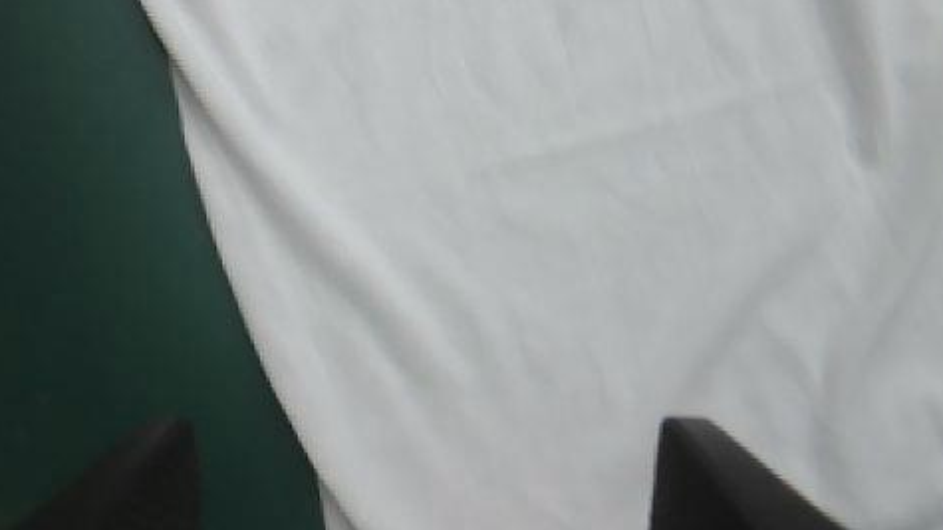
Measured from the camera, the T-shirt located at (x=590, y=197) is 36.4 centimetres away.
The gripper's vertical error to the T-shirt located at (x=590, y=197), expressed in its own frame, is 4.6 centimetres down.
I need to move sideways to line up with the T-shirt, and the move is 6.2 centimetres right.
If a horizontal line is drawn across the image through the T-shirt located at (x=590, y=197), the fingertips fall below it.
